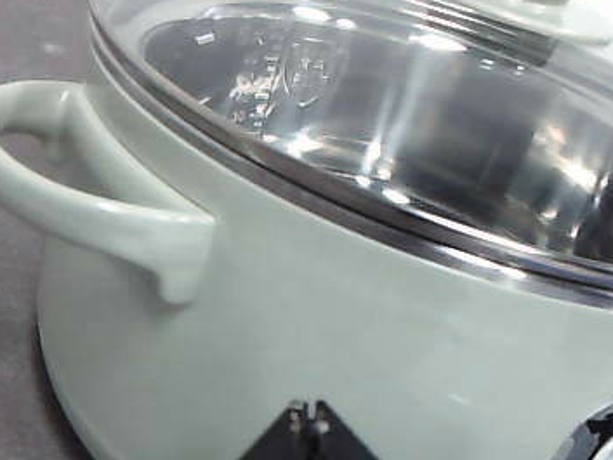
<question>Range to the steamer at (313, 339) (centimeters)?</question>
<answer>18.3</answer>
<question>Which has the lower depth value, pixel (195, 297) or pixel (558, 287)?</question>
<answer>pixel (558, 287)</answer>
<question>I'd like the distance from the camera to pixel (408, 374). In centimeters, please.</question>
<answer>17.9</answer>
